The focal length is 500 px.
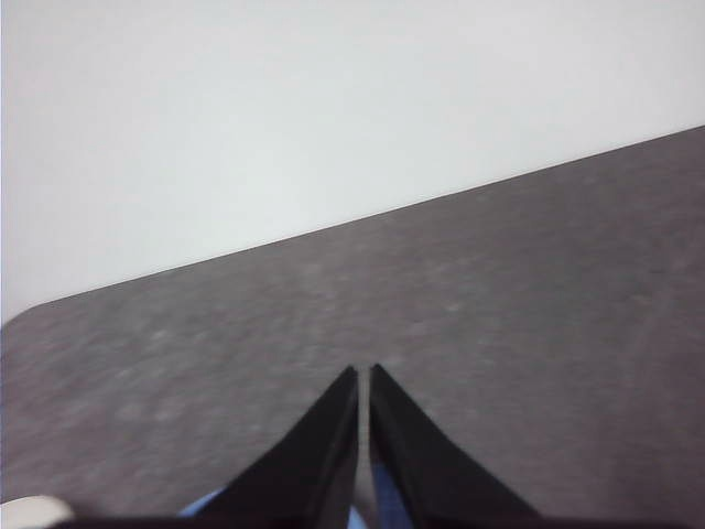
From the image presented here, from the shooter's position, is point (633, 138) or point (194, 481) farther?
point (633, 138)

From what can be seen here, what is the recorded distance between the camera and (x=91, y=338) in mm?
733

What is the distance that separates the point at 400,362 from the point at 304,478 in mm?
401

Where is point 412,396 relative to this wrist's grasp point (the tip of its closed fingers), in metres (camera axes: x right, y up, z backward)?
(0.043, -0.085, -0.305)

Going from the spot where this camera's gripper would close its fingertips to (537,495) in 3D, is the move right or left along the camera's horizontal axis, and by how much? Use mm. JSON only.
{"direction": "right", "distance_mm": 112}

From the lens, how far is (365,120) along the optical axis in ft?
2.267

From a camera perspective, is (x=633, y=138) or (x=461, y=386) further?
(x=633, y=138)

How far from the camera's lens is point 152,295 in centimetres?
79.1

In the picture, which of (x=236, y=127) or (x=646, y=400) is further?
(x=236, y=127)

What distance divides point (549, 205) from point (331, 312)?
29.9cm

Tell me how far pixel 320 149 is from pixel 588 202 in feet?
1.199

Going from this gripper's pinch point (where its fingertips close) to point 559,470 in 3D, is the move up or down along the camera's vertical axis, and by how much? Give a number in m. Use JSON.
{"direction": "down", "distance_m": 0.108}

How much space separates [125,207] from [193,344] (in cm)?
31.5

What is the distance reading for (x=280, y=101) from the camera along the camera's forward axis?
690 millimetres

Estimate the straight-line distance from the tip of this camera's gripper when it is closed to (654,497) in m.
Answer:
0.269

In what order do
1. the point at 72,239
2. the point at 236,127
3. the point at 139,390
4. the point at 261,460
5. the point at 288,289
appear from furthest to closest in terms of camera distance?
the point at 72,239 > the point at 236,127 > the point at 288,289 > the point at 139,390 > the point at 261,460

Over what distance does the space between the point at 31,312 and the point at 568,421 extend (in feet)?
3.057

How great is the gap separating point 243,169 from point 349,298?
29.1 cm

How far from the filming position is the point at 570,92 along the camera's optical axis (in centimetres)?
64.3

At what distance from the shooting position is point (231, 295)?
699 millimetres

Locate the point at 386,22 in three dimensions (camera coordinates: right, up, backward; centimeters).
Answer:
(3.1, 30.1, -62.4)

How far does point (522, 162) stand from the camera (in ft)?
2.295

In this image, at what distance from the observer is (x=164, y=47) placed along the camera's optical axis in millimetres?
670

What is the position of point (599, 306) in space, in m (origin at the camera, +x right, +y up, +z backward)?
(0.211, -0.039, -0.441)

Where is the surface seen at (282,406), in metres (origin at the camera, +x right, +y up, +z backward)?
(-0.075, -0.136, -0.471)

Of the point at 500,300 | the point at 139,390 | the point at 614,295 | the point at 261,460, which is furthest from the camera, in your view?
the point at 139,390

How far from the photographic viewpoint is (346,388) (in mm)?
107
